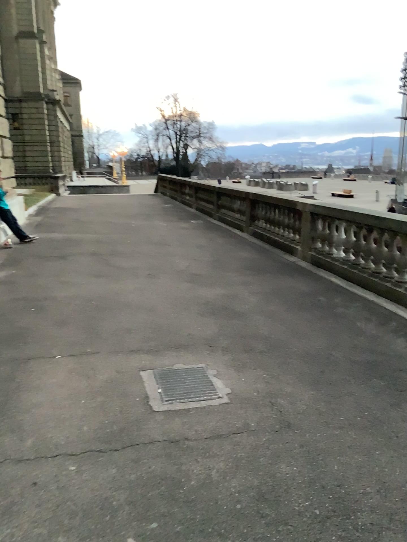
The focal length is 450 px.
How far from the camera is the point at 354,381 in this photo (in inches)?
143

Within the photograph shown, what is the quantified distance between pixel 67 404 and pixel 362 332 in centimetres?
302

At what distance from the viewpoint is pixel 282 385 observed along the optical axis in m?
3.54

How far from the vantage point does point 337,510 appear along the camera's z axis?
229 centimetres

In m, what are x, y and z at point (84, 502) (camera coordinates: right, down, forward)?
(-0.60, 1.20, 2.29)

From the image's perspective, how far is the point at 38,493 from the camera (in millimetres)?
2334

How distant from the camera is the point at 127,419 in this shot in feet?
9.89

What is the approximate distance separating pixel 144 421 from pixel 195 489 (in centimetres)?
71

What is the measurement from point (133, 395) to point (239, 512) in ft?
4.23

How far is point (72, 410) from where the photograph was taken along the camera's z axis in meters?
3.10

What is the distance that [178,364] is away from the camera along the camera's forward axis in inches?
152

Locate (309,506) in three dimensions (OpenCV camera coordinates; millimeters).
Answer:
(547, 1236, 2311)

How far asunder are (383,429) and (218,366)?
4.54 ft

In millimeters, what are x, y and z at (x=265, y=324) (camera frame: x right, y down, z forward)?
(666, 630, 4820)

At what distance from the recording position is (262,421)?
303 centimetres

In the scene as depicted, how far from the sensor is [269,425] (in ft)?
9.80
